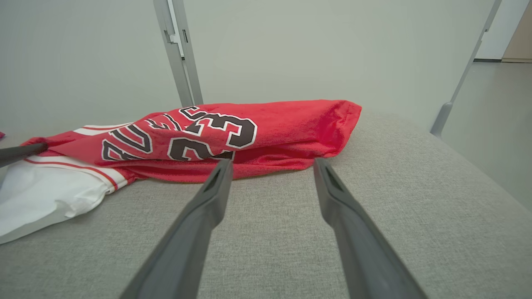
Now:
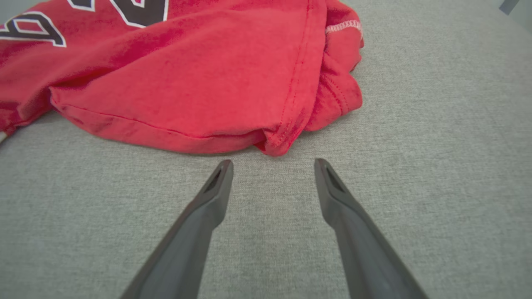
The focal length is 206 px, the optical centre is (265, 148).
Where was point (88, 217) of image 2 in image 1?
out of view
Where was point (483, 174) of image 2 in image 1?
[416, 264]
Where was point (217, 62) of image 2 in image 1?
hidden
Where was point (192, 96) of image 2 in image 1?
hidden
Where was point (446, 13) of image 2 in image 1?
[381, 137]
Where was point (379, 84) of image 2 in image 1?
hidden
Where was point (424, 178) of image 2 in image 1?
hidden
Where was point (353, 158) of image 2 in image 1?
[317, 254]
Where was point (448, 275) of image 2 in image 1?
out of view
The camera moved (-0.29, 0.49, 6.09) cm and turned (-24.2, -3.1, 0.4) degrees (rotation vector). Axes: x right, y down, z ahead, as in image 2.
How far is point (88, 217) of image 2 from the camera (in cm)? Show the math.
Same point in image 1: out of view, so can't triangulate
Depth ≈ 12.8 cm
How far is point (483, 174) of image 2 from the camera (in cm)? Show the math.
Same point in image 1: (416, 264)
Lens distortion: too large to triangulate
Depth ≈ 12.7 cm
